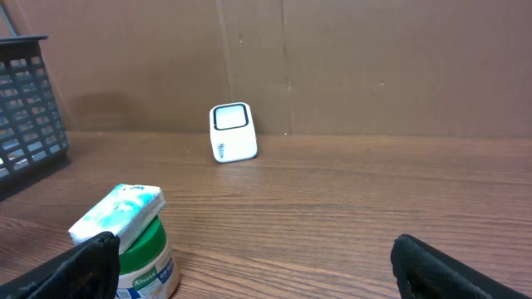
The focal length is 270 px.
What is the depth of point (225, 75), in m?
0.641
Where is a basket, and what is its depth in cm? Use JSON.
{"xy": [29, 91], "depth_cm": 53.0}
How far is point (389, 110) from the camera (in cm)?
55.6
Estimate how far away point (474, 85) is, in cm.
48.9
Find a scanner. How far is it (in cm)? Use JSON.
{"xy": [233, 143], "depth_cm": 53.6}
